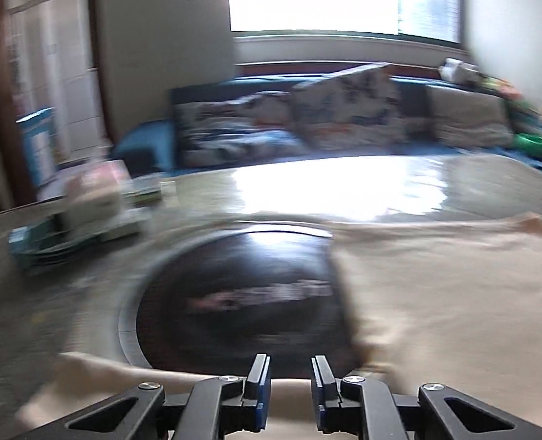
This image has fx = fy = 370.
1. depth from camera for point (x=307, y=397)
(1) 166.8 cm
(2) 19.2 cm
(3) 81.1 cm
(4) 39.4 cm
2
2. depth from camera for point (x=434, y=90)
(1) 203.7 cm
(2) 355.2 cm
1
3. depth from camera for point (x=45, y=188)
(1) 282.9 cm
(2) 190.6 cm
1
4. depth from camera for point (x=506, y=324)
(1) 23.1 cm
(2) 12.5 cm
1
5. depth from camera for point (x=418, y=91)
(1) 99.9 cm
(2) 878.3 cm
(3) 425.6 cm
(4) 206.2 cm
4
